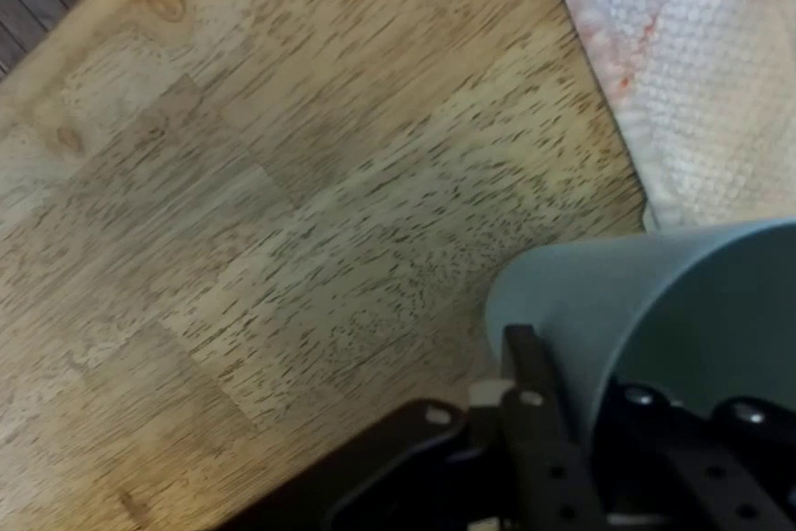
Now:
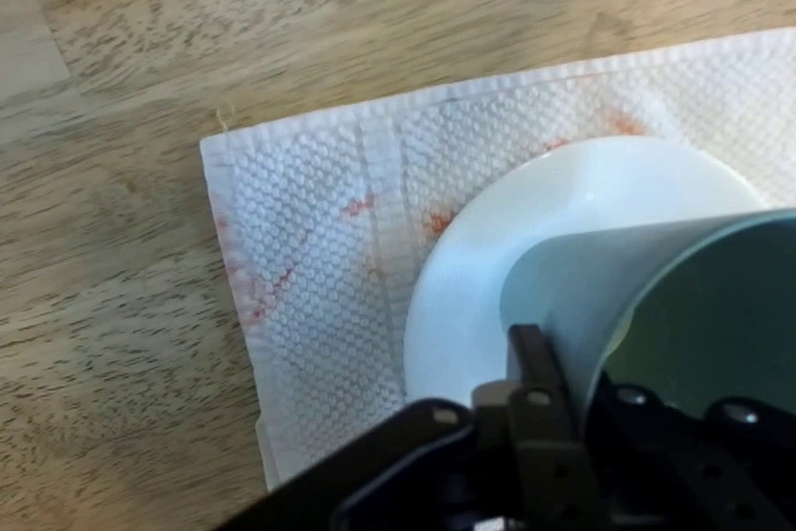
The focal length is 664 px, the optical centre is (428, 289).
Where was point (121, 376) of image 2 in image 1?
[491, 195]
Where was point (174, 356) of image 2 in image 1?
[539, 160]
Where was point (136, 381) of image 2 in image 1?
[505, 197]
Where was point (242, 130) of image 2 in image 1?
out of view
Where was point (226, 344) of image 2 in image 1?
[593, 132]
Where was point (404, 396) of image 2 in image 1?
out of view
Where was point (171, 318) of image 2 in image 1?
[530, 116]
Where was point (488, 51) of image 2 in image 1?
out of view
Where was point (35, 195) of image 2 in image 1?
[369, 15]
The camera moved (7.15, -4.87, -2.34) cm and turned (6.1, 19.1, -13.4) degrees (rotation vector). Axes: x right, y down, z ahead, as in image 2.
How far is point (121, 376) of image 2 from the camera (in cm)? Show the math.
Same point in image 1: (491, 195)
Lens distortion: small
Without the rotation = (491, 195) rotated by (-6.1, -19.1, 13.4) degrees = (281, 256)
Disparity in x = 281 − 121 = 160 px
Pixels from centre = 281 − 428 = -147 px
Depth = (focal length × move right − pixels from centre × move ahead) ÷ disparity = (664 × 7.15 − (-147) × (-2.34)) ÷ 160 = (4747.6 − 343.98) ÷ 160 = 4403.62 ÷ 160 = 27.5 cm
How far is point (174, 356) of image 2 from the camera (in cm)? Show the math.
Same point in image 1: (539, 160)
Lens distortion: small
Without the rotation = (539, 160) rotated by (-6.1, -19.1, 13.4) degrees = (336, 235)
Disparity in x = 336 − 174 = 162 px
Pixels from centre = 336 − 428 = -92 px
Depth = (focal length × move right − pixels from centre × move ahead) ÷ disparity = (664 × 7.15 − (-92) × (-2.34)) ÷ 162 = (4747.6 − 215.28) ÷ 162 = 4532.32 ÷ 162 = 28.0 cm
